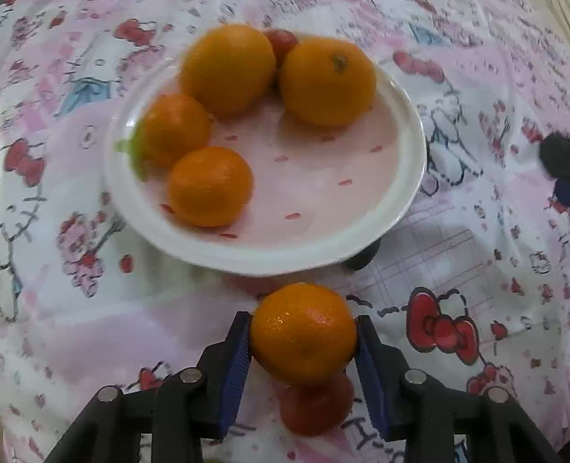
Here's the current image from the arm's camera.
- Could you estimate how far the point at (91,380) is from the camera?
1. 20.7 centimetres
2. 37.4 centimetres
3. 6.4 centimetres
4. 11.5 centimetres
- 4.
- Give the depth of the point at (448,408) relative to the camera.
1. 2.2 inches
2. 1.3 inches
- 1.
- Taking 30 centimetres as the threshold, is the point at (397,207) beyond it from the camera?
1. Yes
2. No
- 2.
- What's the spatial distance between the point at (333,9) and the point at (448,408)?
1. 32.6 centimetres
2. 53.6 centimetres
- 1.
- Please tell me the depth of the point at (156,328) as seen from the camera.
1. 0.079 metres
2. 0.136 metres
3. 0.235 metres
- 2.
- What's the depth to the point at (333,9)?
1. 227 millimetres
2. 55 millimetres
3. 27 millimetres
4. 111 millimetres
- 1.
